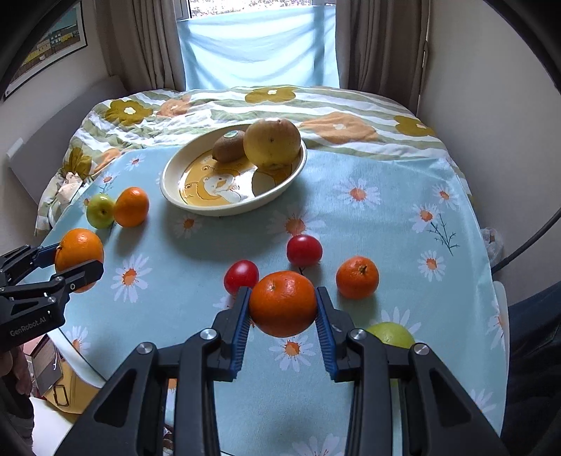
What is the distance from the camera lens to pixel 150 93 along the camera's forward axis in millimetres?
1018

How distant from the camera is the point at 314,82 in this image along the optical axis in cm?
119.2

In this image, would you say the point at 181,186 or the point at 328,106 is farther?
the point at 328,106

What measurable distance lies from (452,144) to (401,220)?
0.939 m

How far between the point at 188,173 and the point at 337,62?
1.345 m

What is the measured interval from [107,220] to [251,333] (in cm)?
26.0

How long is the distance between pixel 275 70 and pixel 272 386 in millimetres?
1617

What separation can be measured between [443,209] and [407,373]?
0.273 metres

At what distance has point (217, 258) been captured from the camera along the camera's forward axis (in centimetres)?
21.6

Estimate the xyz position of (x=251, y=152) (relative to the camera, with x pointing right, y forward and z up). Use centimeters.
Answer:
(-3.5, 24.1, 10.4)

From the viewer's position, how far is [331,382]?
0.143 m

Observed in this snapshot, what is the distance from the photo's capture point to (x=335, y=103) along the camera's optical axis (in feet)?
2.724

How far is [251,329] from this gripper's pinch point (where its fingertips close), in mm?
66

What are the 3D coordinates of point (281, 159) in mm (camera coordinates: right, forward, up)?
(1, 242, 94)

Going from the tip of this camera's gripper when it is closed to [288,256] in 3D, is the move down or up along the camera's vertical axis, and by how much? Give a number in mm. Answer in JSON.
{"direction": "up", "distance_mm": 21}

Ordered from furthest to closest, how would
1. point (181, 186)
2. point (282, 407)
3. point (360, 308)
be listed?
point (181, 186) > point (360, 308) > point (282, 407)

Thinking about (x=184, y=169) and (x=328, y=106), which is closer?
(x=184, y=169)

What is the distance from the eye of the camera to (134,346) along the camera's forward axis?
0.525 feet

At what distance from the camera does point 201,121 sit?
2.648 feet

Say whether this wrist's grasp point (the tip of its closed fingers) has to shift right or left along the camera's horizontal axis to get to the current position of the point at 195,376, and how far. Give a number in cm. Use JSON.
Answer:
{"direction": "left", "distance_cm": 2.7}

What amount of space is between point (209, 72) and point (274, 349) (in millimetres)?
1719

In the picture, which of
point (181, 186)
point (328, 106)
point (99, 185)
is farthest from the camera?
point (328, 106)

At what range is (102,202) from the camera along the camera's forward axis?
0.747 feet

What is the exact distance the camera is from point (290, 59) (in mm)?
1069

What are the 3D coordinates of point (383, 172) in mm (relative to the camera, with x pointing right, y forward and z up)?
(152, 283, 100)

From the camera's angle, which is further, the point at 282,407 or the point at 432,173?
the point at 432,173

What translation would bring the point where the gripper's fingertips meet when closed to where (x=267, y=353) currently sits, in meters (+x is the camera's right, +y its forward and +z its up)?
(-0.012, 0.032, -0.058)
